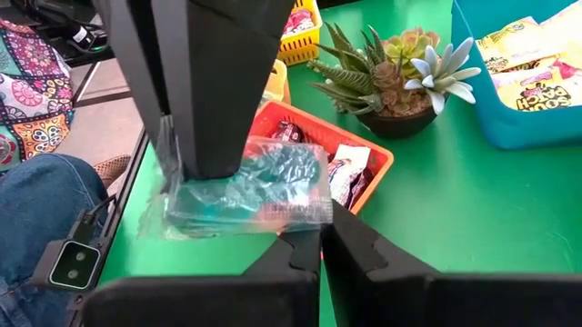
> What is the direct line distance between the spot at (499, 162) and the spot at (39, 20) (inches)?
30.7 inches
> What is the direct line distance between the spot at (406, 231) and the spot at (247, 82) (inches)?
9.8 inches
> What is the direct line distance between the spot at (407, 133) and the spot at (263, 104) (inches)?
6.7 inches
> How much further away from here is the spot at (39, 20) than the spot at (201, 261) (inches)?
9.6 inches
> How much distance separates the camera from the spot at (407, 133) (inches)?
11.9 inches
